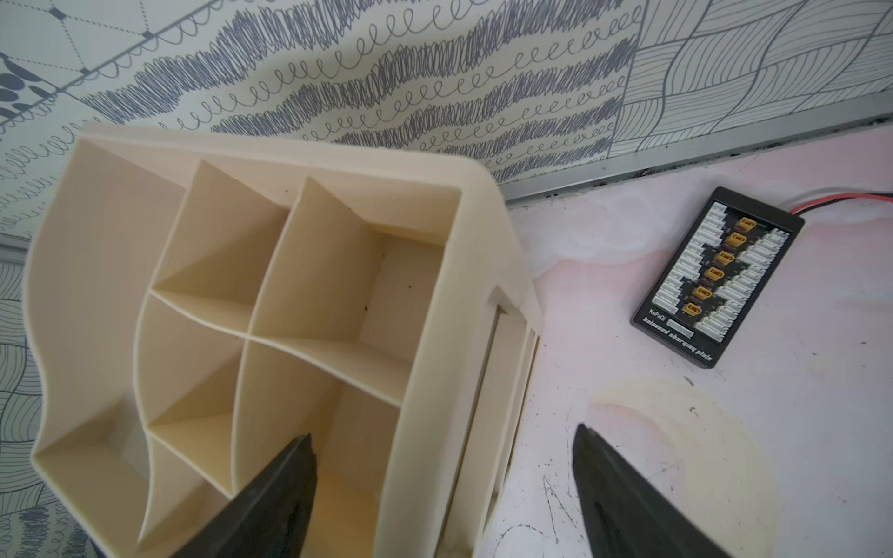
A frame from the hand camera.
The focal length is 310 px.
Compared with panning left, does panning the camera right carry less or more chance of the black connector board at (717, 272) blocking the middle of the view?
[A] less [B] more
B
Say someone nudges the cream organizer at (268, 291) straight away from the middle of the picture. Would it slide left or right?
[A] left [B] right
A
